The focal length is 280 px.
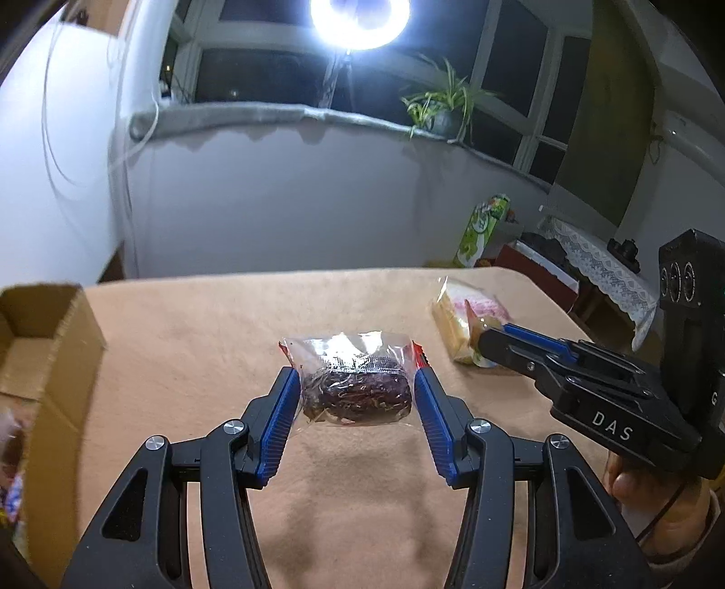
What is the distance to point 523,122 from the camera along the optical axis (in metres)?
1.49

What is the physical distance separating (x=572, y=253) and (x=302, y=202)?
1.17 m

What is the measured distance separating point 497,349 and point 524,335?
0.03 meters

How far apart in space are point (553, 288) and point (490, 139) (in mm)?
1400

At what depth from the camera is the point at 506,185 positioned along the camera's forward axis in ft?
2.91

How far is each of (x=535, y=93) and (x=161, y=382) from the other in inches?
97.89

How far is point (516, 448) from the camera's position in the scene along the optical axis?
0.07m

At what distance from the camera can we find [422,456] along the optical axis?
17.8 centimetres

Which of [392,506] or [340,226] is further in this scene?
[340,226]

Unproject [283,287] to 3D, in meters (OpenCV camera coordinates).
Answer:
(-0.082, -0.016, 0.301)

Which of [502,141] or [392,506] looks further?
[502,141]

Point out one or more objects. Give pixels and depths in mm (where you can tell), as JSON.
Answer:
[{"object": "green carton", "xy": [482, 225], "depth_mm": 894}, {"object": "tan tabletop", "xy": [203, 345], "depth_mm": 213}, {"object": "open cardboard box", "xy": [41, 345]}]

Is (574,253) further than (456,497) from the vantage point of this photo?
Yes

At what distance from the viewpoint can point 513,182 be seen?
889 millimetres

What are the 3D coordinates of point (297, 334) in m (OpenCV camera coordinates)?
(-0.055, 0.031, 0.251)

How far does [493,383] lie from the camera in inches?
9.91

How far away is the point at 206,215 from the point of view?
1.961ft

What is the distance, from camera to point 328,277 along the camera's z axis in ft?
1.10
